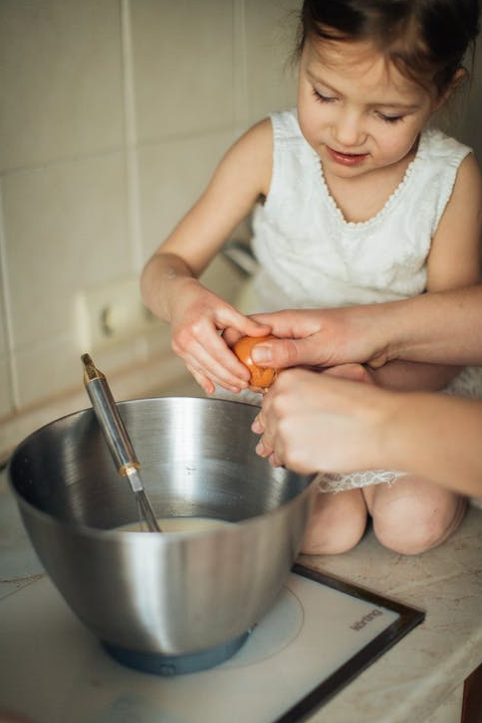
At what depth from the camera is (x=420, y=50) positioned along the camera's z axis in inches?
31.2

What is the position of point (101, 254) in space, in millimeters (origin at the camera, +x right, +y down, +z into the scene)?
(-183, -141, 1141)

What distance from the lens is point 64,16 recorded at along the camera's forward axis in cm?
100

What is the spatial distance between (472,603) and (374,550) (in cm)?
12

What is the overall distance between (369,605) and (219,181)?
21.0 inches

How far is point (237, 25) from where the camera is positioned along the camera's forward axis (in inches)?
48.0

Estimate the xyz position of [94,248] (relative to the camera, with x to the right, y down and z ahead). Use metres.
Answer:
(-0.19, -0.15, 1.13)

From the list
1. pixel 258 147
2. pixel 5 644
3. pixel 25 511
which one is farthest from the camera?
pixel 258 147

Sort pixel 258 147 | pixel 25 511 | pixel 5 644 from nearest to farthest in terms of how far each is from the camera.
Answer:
pixel 25 511, pixel 5 644, pixel 258 147

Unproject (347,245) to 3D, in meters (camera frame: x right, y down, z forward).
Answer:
(0.13, -0.14, 1.05)

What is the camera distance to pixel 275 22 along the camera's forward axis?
4.15 ft

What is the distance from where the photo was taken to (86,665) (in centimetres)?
70

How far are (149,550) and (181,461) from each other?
253mm

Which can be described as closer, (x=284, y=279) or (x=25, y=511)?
(x=25, y=511)

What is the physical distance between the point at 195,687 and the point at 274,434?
20 cm

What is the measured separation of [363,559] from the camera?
0.86m

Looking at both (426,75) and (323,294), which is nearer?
(426,75)

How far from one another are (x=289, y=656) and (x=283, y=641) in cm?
2

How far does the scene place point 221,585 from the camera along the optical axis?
0.59 metres

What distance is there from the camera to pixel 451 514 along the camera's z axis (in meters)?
0.89

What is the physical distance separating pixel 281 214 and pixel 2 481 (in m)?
0.46

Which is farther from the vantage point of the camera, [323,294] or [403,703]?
[323,294]

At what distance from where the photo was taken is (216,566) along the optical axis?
0.58 meters
